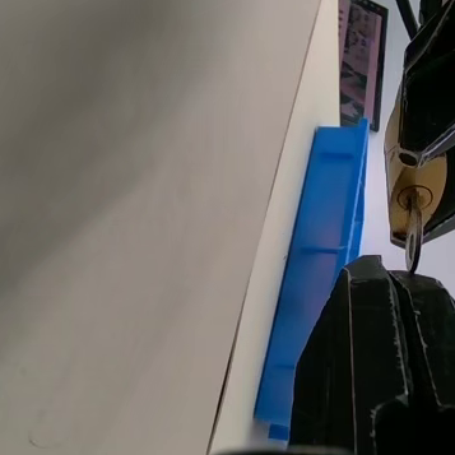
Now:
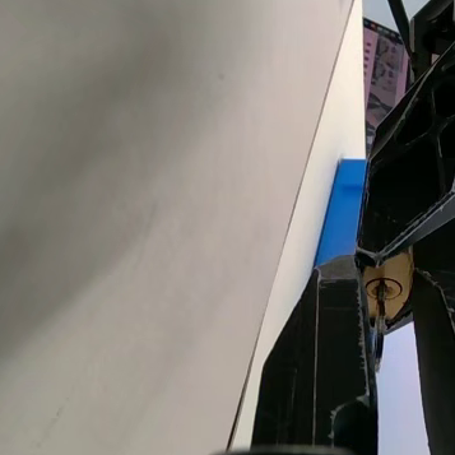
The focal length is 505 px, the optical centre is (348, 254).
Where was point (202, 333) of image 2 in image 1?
[197, 289]
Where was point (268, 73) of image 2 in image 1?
[254, 33]
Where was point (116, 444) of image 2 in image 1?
[124, 390]
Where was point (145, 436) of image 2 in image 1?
[149, 386]
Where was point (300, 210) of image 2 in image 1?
[281, 175]
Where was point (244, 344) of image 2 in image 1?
[233, 304]
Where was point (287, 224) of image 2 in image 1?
[270, 189]
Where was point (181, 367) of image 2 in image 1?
[179, 321]
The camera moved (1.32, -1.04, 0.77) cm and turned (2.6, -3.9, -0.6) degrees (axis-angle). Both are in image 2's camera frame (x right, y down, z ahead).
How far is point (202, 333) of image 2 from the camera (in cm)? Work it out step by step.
In image 1: (197, 289)
Lens distortion: small
Corrected for the turn = (197, 289) rotated by (-2.6, 3.9, 0.6) degrees = (233, 310)
Shift in x = 233 − 202 = 31 px
Pixels from centre = 233 − 348 = -115 px
Depth = (focal length × move right − pixels from centre × move ahead) / shift = (505 × 1.32 − (-115) × 0.77) / 31 = (666.6 − (-88.55)) / 31 = 755.15 / 31 = 24.4 cm
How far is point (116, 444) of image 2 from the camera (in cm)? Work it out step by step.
In image 1: (124, 390)
Lens distortion: small
Corrected for the turn = (124, 390) rotated by (-2.6, 3.9, 0.6) degrees = (160, 409)
Shift in x = 160 − 116 = 44 px
Pixels from centre = 160 − 348 = -188 px
Depth = (focal length × move right − pixels from centre × move ahead) / shift = (505 × 1.32 − (-188) × 0.77) / 44 = (666.6 − (-144.76)) / 44 = 811.36 / 44 = 18.4 cm
